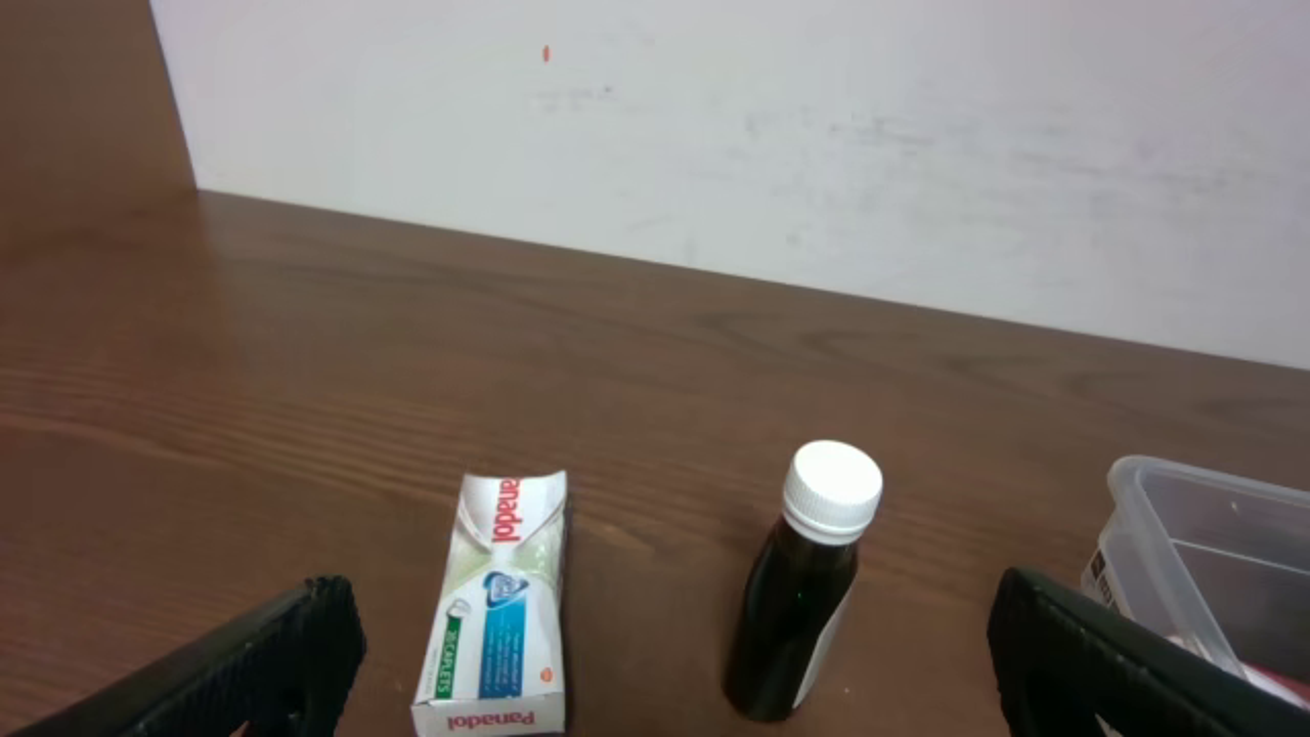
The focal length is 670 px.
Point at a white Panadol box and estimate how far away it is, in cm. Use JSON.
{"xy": [494, 666], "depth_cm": 23.2}
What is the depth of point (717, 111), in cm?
56.8
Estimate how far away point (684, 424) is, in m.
0.424
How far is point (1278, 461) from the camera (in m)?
0.460
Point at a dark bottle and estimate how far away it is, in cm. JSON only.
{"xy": [803, 574], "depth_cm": 22.0}
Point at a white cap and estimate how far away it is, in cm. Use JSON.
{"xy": [834, 478], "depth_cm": 21.3}
